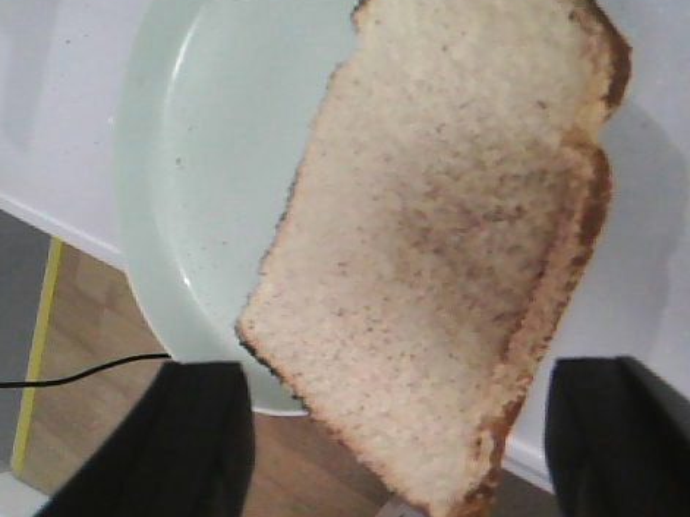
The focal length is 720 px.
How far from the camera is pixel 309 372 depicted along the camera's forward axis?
220mm

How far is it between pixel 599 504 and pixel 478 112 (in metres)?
0.119

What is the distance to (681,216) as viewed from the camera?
187mm

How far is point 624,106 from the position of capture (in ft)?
0.645

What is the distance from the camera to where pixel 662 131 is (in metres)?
0.190

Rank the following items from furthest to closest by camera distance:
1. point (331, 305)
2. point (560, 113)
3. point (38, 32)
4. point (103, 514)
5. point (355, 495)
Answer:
1. point (355, 495)
2. point (38, 32)
3. point (331, 305)
4. point (560, 113)
5. point (103, 514)

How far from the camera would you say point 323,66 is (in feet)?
0.850

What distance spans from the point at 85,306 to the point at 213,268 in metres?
1.725

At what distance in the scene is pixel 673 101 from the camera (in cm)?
18.8

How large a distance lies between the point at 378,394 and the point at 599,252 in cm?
7.4

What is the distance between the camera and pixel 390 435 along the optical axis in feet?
0.641

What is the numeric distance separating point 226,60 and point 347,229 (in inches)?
4.44

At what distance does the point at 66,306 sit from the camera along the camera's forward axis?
1962mm

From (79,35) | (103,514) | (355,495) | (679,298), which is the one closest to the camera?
(103,514)

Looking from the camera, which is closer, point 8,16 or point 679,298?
point 679,298

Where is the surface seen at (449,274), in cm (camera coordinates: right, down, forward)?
(2.7, 0.4, 18.8)

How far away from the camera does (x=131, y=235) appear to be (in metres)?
0.306

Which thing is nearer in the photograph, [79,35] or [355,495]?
[79,35]

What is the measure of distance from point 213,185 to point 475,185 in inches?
5.64

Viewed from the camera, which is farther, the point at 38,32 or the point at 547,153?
the point at 38,32

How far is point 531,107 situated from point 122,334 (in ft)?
5.750

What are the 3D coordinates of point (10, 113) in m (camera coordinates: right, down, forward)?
(-0.186, -0.081, 0.412)

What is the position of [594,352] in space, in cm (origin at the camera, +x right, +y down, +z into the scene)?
(7.0, 2.6, 20.3)
